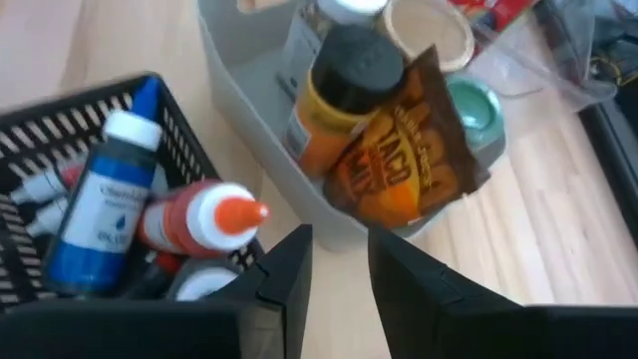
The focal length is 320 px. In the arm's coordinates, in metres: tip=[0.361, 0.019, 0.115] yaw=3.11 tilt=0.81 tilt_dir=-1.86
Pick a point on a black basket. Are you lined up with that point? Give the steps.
Black basket: pixel (50, 133)
Spot straight below the gripper: (283, 281)
Error right in the image ~ -0.142 m
Error up in the image ~ 0.070 m
Image right, in the arm's axes = (cos(yaw), sin(yaw)) = (cos(3.11), sin(3.11)) = (-1.000, 0.032)
Image up, in the arm's axes = (-sin(yaw), cos(yaw)) = (-0.032, -1.000)
Move = error right * image right + error up * image up = -0.142 * (-1.000, 0.032) + 0.070 * (-0.032, -1.000) = (0.140, -0.075) m
New position = tip + move = (0.361, 0.019) + (0.140, -0.075) = (0.501, -0.056) m
Distance to move = sqrt(0.140**2 + (-0.075)**2) = 0.159 m
Lined up (within 0.02 m)? 0.159 >= 0.02, so no
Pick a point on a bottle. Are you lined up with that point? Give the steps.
Bottle: pixel (92, 243)
Spot straight below the gripper: (283, 281)
Error right in the image ~ -0.104 m
Error up in the image ~ 0.009 m
Image right, in the arm's axes = (cos(yaw), sin(yaw)) = (cos(3.11), sin(3.11)) = (-1.000, 0.032)
Image up, in the arm's axes = (-sin(yaw), cos(yaw)) = (-0.032, -1.000)
Move = error right * image right + error up * image up = -0.104 * (-1.000, 0.032) + 0.009 * (-0.032, -1.000) = (0.104, -0.012) m
New position = tip + move = (0.361, 0.019) + (0.104, -0.012) = (0.465, 0.007) m
Distance to move = sqrt(0.104**2 + (-0.012)**2) = 0.105 m
Lined up (within 0.02 m)? 0.105 >= 0.02, so no
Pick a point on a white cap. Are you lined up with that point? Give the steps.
White cap: pixel (130, 128)
Spot straight below the gripper: (283, 281)
Error right in the image ~ -0.096 m
Error up in the image ~ 0.068 m
Image right, in the arm's axes = (cos(yaw), sin(yaw)) = (cos(3.11), sin(3.11)) = (-1.000, 0.032)
Image up, in the arm's axes = (-sin(yaw), cos(yaw)) = (-0.032, -1.000)
Move = error right * image right + error up * image up = -0.096 * (-1.000, 0.032) + 0.068 * (-0.032, -1.000) = (0.094, -0.071) m
New position = tip + move = (0.361, 0.019) + (0.094, -0.071) = (0.455, -0.052) m
Distance to move = sqrt(0.094**2 + (-0.071)**2) = 0.118 m
Lined up (within 0.02 m)? 0.118 >= 0.02, so no
